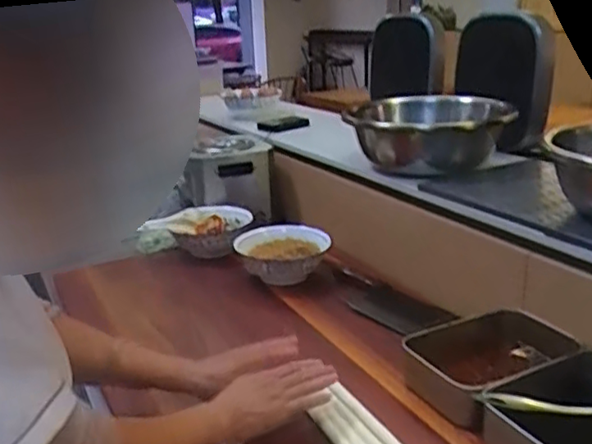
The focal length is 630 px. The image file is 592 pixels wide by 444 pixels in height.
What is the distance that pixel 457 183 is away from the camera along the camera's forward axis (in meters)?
1.114

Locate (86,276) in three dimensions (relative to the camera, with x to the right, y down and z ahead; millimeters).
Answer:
(-398, 104, 1194)

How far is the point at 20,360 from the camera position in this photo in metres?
0.478

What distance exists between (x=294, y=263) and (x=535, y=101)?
578 mm

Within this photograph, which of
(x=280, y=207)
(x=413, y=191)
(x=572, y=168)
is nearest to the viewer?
(x=572, y=168)

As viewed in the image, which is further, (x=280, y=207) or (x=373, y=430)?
(x=280, y=207)

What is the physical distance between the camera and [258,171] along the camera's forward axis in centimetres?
150.1

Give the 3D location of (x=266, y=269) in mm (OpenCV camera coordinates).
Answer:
(-57, 94, 1236)

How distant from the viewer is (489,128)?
3.778 feet

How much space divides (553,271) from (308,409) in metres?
0.986

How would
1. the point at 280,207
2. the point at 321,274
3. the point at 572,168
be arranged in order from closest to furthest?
the point at 572,168, the point at 321,274, the point at 280,207

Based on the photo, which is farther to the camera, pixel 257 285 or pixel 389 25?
pixel 389 25

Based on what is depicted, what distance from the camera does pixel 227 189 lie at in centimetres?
152.1

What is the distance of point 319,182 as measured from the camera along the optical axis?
1572 mm

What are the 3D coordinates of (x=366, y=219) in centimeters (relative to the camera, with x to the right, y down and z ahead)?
(18.9, -0.6, 169.6)

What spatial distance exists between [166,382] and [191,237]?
1.764 ft

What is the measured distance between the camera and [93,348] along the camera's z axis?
0.801 metres

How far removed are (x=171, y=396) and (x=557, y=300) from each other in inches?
42.65

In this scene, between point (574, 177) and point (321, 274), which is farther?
point (321, 274)

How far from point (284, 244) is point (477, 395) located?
591 millimetres

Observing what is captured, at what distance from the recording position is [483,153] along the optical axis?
1163 mm

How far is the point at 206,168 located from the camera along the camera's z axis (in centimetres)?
142.7

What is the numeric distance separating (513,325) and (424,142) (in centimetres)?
37.4
